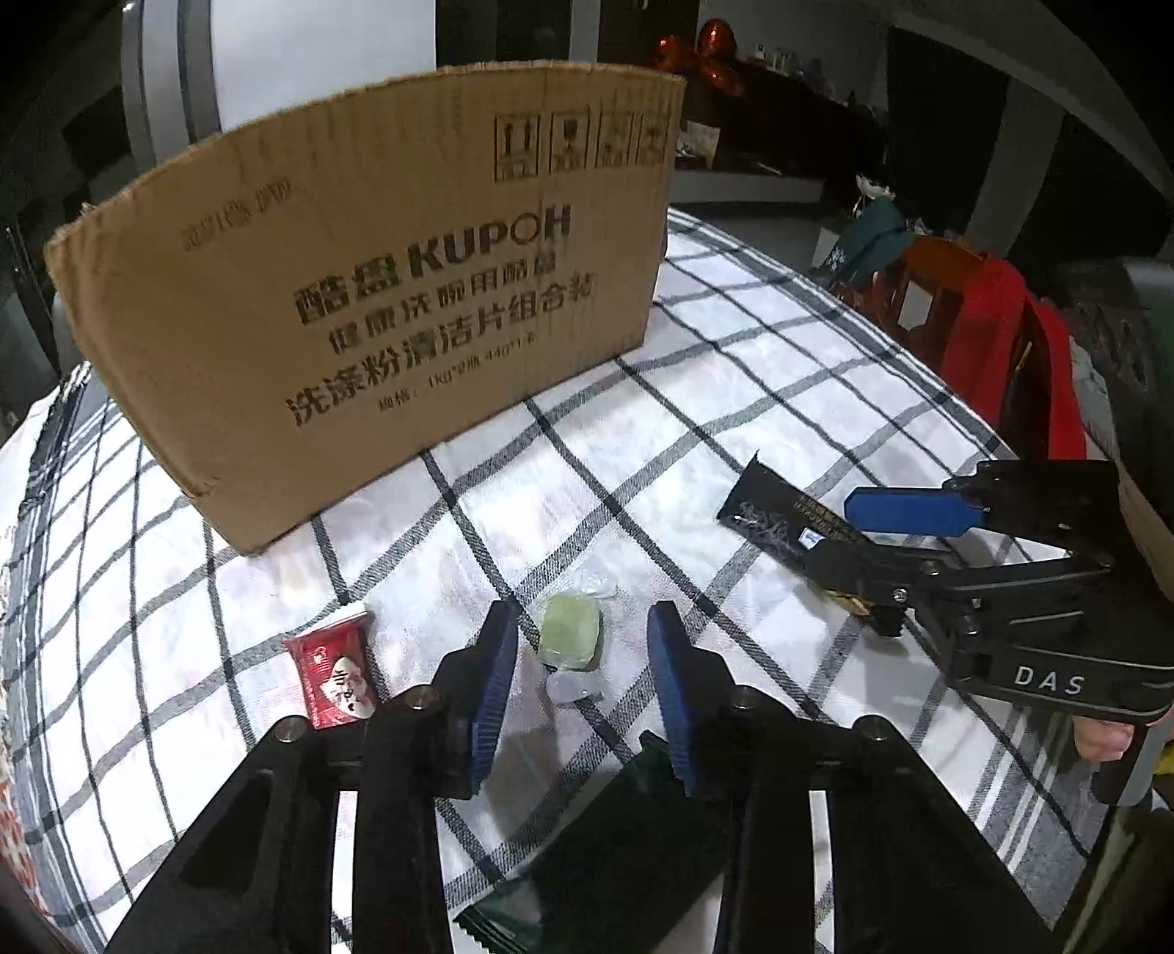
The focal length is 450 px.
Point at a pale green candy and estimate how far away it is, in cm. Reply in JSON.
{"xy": [569, 637], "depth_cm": 14.1}
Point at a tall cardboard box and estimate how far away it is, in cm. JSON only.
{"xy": [352, 276], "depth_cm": 11.3}
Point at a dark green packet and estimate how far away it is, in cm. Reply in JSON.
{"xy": [621, 875], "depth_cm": 9.6}
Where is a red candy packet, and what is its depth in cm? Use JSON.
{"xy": [328, 654], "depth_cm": 12.2}
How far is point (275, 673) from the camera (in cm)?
13.1
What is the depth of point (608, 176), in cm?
14.3
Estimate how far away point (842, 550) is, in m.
0.133
